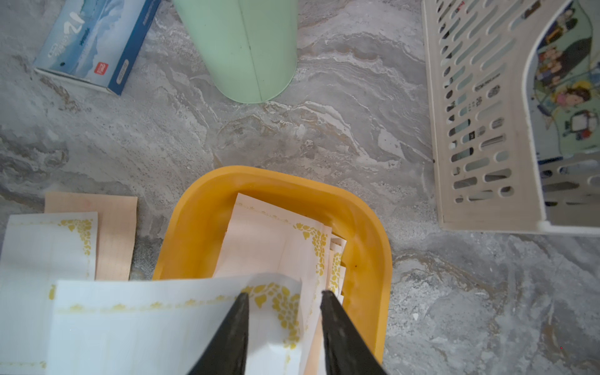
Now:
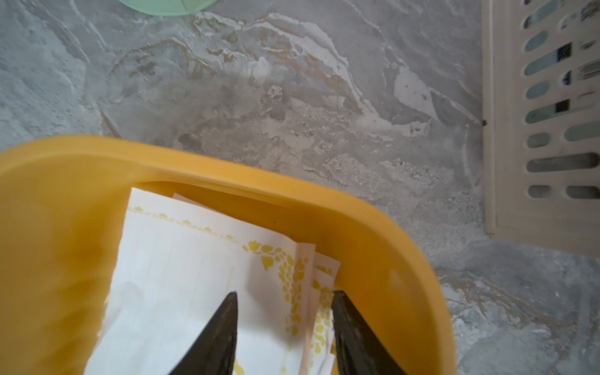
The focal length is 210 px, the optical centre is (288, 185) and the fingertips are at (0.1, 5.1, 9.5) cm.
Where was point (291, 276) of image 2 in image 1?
[319, 242]
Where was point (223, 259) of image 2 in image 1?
[282, 232]
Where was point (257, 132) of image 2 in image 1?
[298, 165]
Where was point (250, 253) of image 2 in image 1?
[297, 230]
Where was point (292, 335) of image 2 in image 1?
[319, 275]
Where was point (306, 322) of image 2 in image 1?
[327, 269]
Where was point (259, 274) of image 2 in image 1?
[301, 241]
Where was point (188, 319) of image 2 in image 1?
[262, 266]
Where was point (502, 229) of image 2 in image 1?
[447, 224]
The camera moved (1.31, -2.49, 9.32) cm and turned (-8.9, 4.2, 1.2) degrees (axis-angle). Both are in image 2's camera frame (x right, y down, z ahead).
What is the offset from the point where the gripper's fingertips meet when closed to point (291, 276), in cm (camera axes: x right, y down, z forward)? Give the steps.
Same point in image 1: (319, 242)
Lens distortion: small
Corrected for the turn = (319, 242) rotated by (8.9, -4.2, -1.2) degrees = (304, 207)
Disparity in y = 207 - 276 = -69 px
Pixels from centre = 207 - 185 = 22 px
Depth = (focal length * move down - pixels from centre * move ahead) / disparity = (210 * (-2.49) - 22 * 9.32) / (-69) = (-522.9 - 205.04) / (-69) = -727.94 / (-69) = 10.5 cm
Right of the camera: about 0.2 cm
Down from the camera: about 4.3 cm
From the fingertips = (right, down, depth) - fingertips = (0.2, 4.3, 10.5) - (0.1, 5.1, 9.5) = (0.1, -0.8, 1.0) cm
Between the fingers? maybe
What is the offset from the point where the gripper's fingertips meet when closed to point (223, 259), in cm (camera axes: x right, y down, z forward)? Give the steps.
Same point in image 1: (282, 232)
Lens distortion: small
Corrected for the turn = (282, 232) rotated by (8.9, -4.2, -1.2) degrees = (267, 199)
Disparity in y = 199 - 259 = -60 px
Pixels from centre = 199 - 185 = 14 px
Depth = (focal length * move down - pixels from centre * move ahead) / disparity = (210 * (-2.49) - 14 * 9.32) / (-60) = (-522.9 - 130.48) / (-60) = -653.38 / (-60) = 10.9 cm
Right of the camera: about -3.3 cm
Down from the camera: about 3.6 cm
From the fingertips = (right, down, depth) - fingertips = (-3.3, 3.6, 10.9) - (0.1, 5.1, 9.5) = (-3.4, -1.5, 1.4) cm
Between the fingers? no
